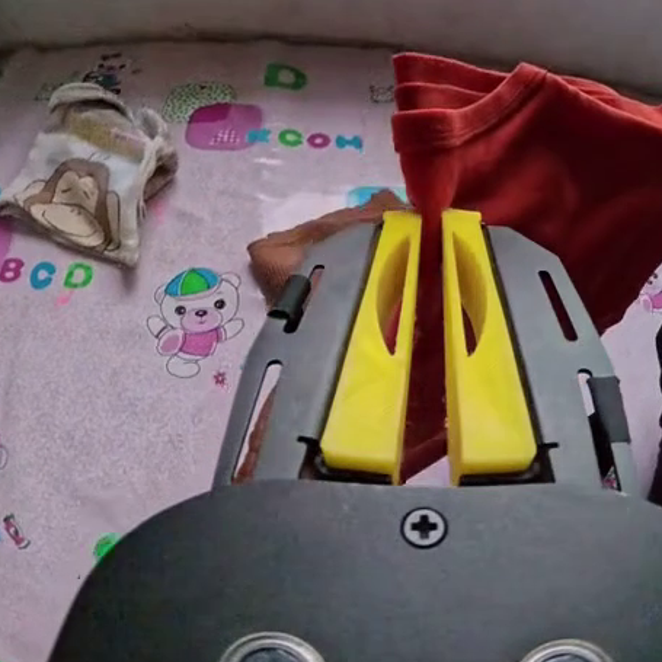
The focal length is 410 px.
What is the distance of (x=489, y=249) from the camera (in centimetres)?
9.9

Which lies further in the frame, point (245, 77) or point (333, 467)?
point (245, 77)

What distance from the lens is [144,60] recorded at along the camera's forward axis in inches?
28.07

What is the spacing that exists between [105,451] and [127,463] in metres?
0.029

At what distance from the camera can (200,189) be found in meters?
0.584

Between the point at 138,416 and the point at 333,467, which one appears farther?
the point at 138,416

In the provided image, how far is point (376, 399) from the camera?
77mm

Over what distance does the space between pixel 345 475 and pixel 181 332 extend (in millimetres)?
463

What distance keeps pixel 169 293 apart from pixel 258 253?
129 millimetres

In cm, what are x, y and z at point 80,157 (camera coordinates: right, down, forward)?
(-40.6, -23.9, 55.2)

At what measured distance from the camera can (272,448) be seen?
0.240 ft

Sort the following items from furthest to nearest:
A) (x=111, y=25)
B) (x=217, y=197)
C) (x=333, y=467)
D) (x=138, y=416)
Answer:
(x=111, y=25)
(x=217, y=197)
(x=138, y=416)
(x=333, y=467)

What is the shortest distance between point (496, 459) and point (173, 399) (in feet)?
1.479

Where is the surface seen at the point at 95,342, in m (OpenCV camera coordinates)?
(-0.292, 0.028, 0.481)

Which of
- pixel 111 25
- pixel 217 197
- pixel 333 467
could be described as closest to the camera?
pixel 333 467

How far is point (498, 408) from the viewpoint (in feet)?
0.234

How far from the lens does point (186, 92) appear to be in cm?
67.6

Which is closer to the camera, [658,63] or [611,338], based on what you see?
[611,338]

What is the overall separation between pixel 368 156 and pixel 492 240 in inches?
23.40

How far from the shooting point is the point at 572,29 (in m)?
0.683

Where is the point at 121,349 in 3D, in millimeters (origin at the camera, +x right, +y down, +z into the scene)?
(-255, 34, 481)

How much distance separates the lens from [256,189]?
1.943 ft

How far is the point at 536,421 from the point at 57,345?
557mm
